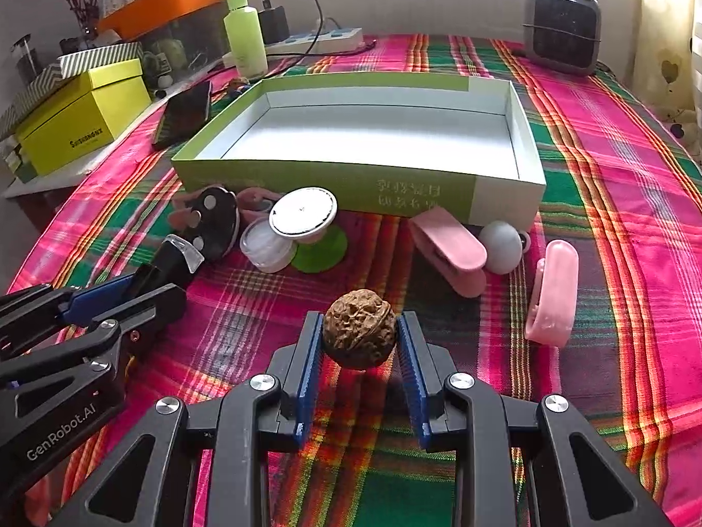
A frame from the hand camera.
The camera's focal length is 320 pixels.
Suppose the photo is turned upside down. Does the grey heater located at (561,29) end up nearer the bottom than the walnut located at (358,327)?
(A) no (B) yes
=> B
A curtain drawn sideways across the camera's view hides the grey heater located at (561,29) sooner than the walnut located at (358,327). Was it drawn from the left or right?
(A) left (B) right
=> B
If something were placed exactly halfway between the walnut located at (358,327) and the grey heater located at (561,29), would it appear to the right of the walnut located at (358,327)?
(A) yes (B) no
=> A
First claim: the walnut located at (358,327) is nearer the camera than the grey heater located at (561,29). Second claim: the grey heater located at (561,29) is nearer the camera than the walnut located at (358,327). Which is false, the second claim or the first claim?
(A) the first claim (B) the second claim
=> B
